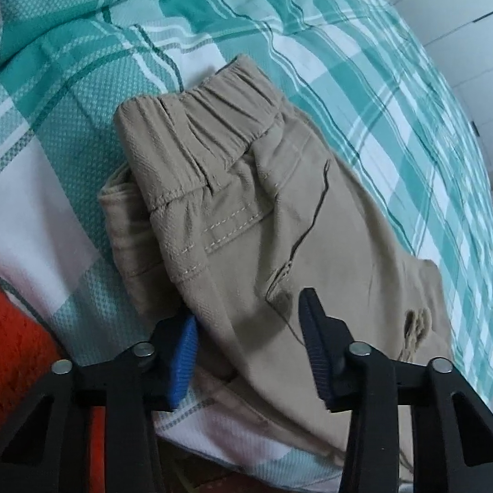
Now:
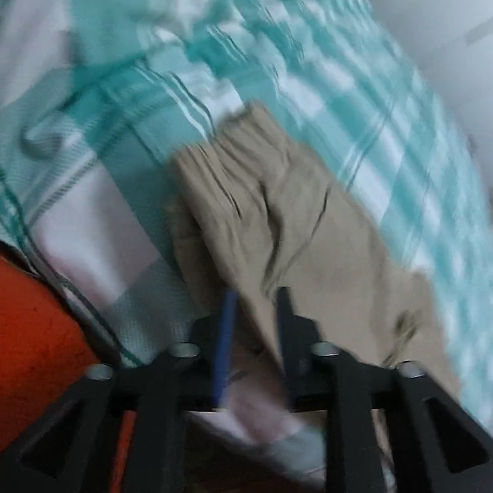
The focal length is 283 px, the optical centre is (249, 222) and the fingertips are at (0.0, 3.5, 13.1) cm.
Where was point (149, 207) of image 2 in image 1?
[86, 190]
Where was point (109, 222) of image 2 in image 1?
[46, 211]
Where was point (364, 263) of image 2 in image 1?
[371, 253]
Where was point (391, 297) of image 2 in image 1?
[401, 291]
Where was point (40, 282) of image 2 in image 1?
out of view
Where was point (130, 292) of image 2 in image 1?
[74, 298]
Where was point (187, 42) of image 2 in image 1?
out of view
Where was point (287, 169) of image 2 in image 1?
[284, 130]
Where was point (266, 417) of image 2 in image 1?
[245, 442]
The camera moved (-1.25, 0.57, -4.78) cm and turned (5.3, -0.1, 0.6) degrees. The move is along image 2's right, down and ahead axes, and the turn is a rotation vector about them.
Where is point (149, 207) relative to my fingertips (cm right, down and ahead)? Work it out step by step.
Same point in image 1: (86, 190)
Lens distortion: too large to triangulate
Estimated depth ≈ 15.7 cm
Right of the camera ≈ -5.8 cm
Down from the camera ≈ -0.9 cm
Offset = (right, down, depth) - fingertips = (-5.8, -0.9, 15.7) - (0.0, 3.5, 13.1) = (-5.8, -4.4, 2.6) cm
Between the fingers? no
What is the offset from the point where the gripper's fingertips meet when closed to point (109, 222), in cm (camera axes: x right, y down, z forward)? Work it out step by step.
Same point in image 1: (46, 211)
Lens distortion: too large to triangulate
Estimated depth ≈ 15.4 cm
Right of the camera ≈ -8.4 cm
Down from the camera ≈ 0.0 cm
Offset = (right, down, depth) - fingertips = (-8.4, 0.0, 15.4) - (0.0, 3.5, 13.1) = (-8.4, -3.5, 2.3) cm
Between the fingers? no
